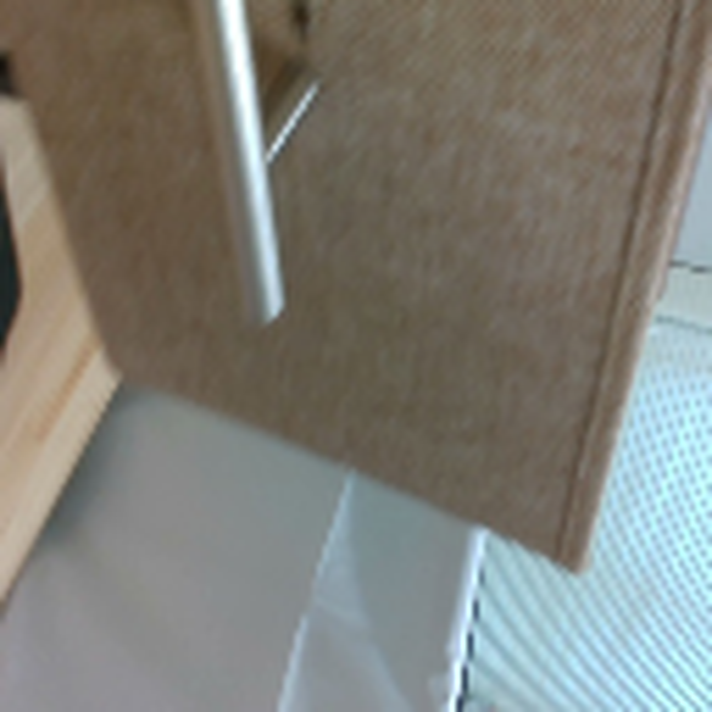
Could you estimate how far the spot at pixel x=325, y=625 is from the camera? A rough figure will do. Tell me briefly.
Looks like 57 cm.

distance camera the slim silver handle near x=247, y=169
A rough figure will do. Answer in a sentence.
The camera is 17 cm from the slim silver handle near x=247, y=169.

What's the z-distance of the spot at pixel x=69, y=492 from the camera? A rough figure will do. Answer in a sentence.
The camera is 64 cm from the spot at pixel x=69, y=492.

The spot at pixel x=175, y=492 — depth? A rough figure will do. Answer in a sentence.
Its depth is about 63 cm.

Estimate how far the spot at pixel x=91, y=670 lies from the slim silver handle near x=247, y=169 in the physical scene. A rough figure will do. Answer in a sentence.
That's roughly 49 cm.

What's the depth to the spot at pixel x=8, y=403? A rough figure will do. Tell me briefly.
56 cm from the camera.

